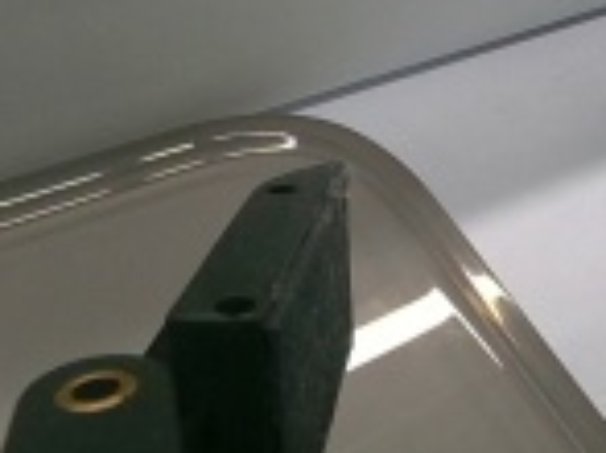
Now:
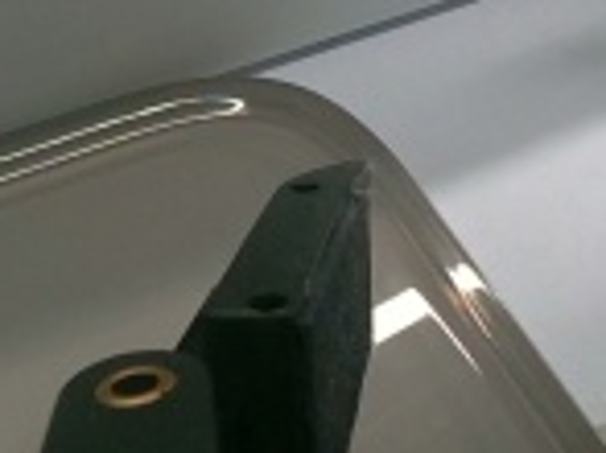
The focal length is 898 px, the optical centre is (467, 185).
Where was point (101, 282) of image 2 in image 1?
[150, 298]
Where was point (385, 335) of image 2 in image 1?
[420, 351]
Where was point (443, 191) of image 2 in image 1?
[468, 221]
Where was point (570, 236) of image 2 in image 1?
[588, 264]
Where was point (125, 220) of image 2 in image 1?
[172, 241]
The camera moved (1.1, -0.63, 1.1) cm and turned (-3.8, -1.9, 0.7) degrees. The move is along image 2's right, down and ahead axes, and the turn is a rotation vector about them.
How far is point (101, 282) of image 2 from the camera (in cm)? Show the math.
In image 1: (150, 298)
Lens distortion: small
Without the rotation = (150, 298) rotated by (3.8, 1.9, -0.7) degrees = (186, 241)
Parallax in x = 186 - 101 = 85 px
Pixels from centre = 186 - 467 = -281 px
Depth = (focal length * move right - pixels from centre * move ahead) / parallax = (898 * 1.1 - (-281) * 1.1) / 85 = (987.8 - (-309.1)) / 85 = 1296.9 / 85 = 15.3 cm
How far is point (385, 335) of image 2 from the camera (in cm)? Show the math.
In image 1: (420, 351)
Lens distortion: small
Without the rotation = (420, 351) rotated by (3.8, 1.9, -0.7) degrees = (452, 290)
Parallax in x = 452 - 385 = 67 px
Pixels from centre = 452 - 467 = -15 px
Depth = (focal length * move right - pixels from centre * move ahead) / parallax = (898 * 1.1 - (-15) * 1.1) / 67 = (987.8 - (-16.5)) / 67 = 1004.3 / 67 = 15.0 cm
